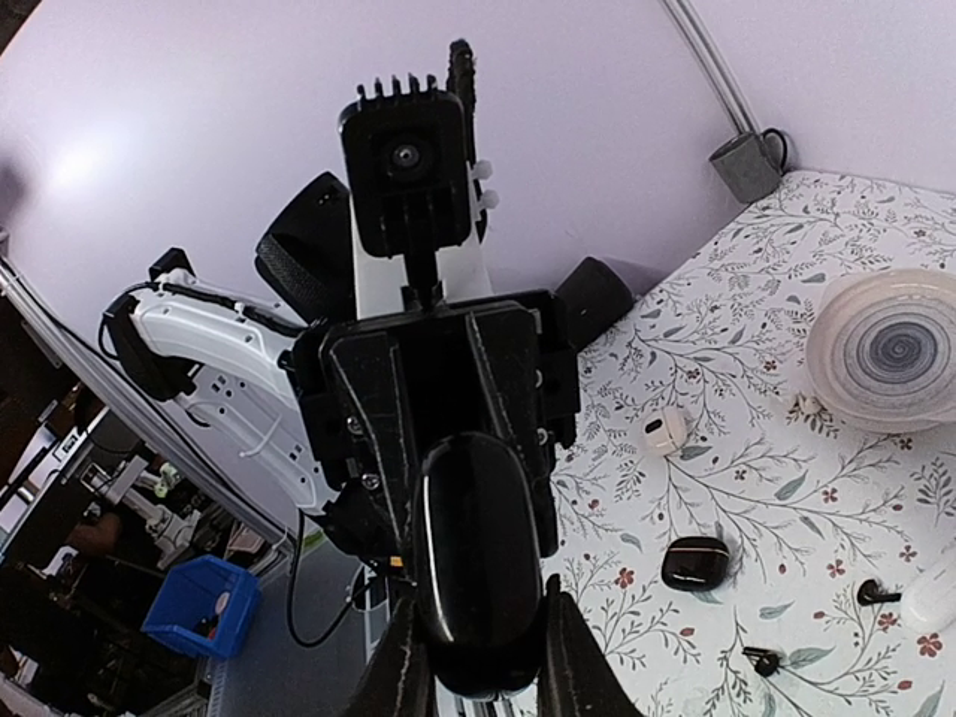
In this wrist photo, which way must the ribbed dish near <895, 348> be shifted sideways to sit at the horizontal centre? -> Left.
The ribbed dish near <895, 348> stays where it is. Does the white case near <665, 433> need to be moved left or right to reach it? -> Right.
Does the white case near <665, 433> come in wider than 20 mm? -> Yes.
